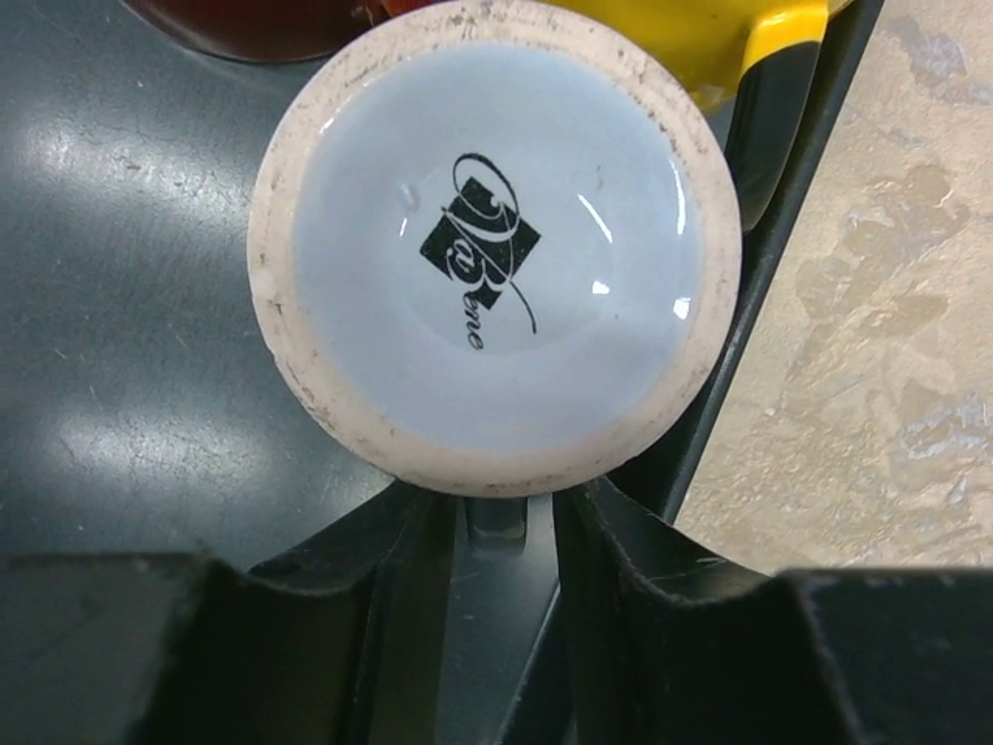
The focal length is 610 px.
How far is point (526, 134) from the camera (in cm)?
8.1
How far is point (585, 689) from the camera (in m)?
0.09
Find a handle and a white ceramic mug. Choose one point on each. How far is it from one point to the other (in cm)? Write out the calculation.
Handle: at (784, 39), depth ≈ 10.0 cm
White ceramic mug: at (494, 239), depth ≈ 8.5 cm
Offset across the image ≈ 6.1 cm
Depth offset = 10.0 - 8.5 = 1.5 cm
Distance = sqrt(offset across the image^2 + depth offset^2) = sqrt(6.1^2 + 1.5^2) = 6.3 cm
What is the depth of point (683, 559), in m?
0.08
